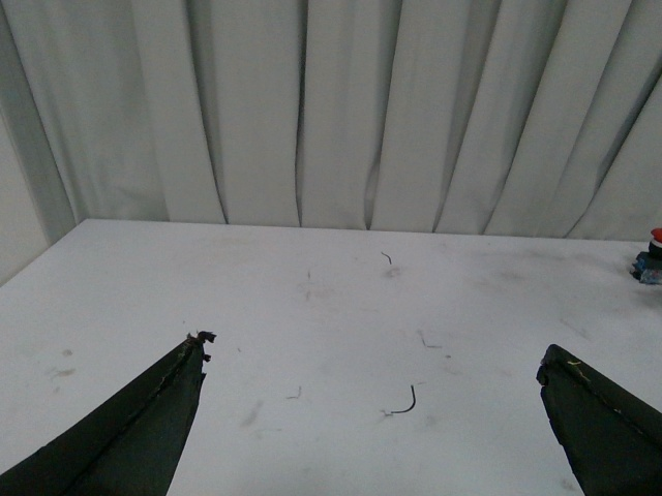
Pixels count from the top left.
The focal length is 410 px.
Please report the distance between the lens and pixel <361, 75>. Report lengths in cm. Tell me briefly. The distance between the lens and pixel <361, 75> is 53.6 cm.
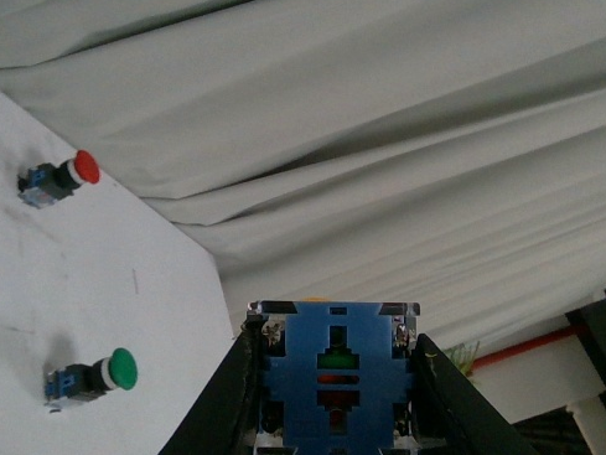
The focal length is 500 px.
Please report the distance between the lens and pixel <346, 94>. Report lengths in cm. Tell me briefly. The distance between the lens and pixel <346, 94> is 64.8 cm.
